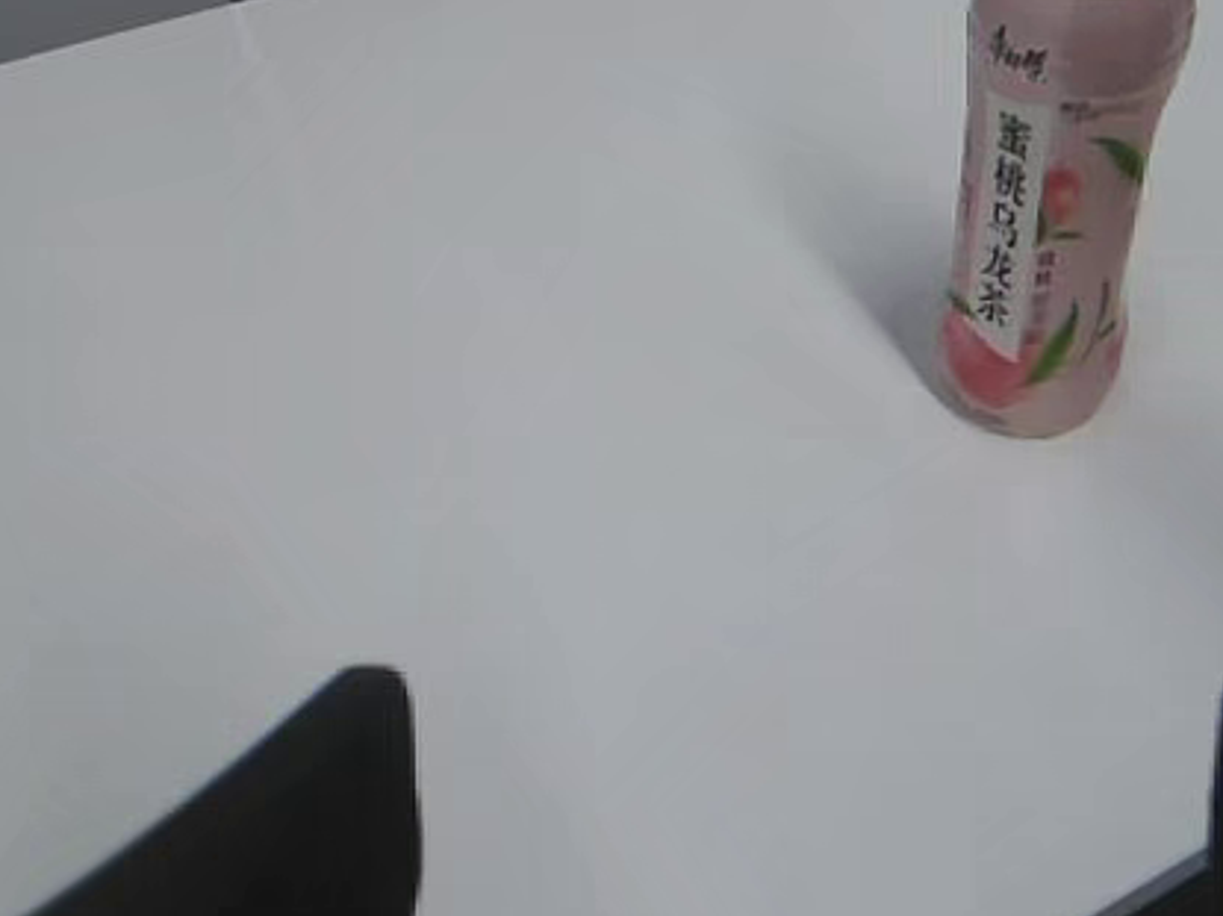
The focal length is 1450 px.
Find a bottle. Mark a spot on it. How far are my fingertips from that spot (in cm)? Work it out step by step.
Where the fingertips would meet: at (816, 767), depth: about 12.0 cm
Bottle: at (1083, 13), depth: about 38.1 cm
Ahead = object depth - fingertip depth = 38.1 - 12.0 = 26.1 cm
Right of the fingertips: about 7.6 cm
Down from the fingertips: about -12.1 cm
Straight-line distance = sqrt(ahead^2 + right^2 + down^2) = sqrt(26.1^2 + 7.6^2 + (-12.1)^2) = 29.8 cm
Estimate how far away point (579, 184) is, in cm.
59.2
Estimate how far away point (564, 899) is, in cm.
37.5
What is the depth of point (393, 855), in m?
0.11
